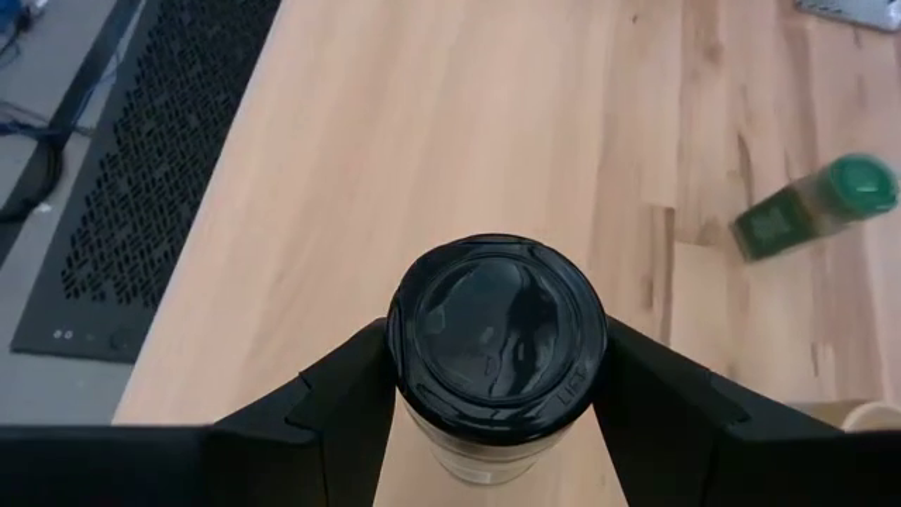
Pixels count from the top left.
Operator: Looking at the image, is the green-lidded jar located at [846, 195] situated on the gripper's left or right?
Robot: right
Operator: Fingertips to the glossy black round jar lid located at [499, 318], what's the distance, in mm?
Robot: 22 millimeters
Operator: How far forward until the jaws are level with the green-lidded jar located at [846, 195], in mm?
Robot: 194 millimeters
